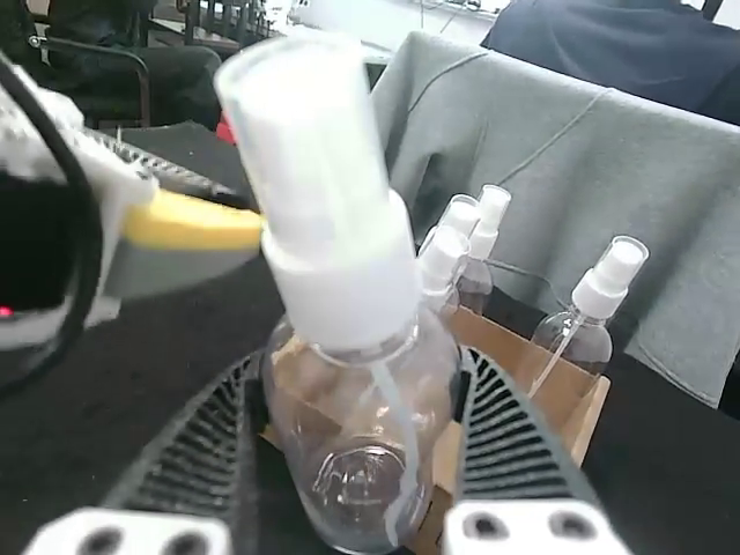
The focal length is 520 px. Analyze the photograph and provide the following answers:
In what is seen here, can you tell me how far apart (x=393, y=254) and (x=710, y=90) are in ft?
1.93

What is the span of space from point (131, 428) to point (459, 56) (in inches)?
20.99

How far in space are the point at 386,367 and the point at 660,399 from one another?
368 mm

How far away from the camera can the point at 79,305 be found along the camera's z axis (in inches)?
4.81

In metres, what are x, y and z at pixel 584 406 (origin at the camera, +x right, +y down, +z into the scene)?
(0.124, 0.076, 0.296)

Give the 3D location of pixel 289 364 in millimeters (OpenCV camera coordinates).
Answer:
(-16, 20, 112)

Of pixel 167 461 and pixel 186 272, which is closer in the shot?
pixel 167 461

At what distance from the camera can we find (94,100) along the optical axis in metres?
1.42

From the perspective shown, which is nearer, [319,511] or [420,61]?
[319,511]

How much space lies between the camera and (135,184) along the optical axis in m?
0.12

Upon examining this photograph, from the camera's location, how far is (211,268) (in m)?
0.15

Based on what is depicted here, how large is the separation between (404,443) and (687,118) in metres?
0.55

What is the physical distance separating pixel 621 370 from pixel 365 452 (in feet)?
1.20

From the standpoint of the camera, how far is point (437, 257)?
0.749 feet

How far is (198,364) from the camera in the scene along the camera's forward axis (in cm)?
32.1

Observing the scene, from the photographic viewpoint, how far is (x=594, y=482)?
31.0 centimetres

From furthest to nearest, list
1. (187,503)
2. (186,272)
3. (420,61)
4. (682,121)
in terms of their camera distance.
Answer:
(420,61)
(682,121)
(186,272)
(187,503)

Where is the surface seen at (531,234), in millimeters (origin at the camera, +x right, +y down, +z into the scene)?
(199, -44, 625)

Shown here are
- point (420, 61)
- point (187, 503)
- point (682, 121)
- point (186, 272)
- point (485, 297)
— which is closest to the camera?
point (187, 503)

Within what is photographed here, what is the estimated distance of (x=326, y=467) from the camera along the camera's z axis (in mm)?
117

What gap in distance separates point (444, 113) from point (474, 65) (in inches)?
2.46

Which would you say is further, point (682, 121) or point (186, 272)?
point (682, 121)

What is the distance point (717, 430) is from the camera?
37.6cm
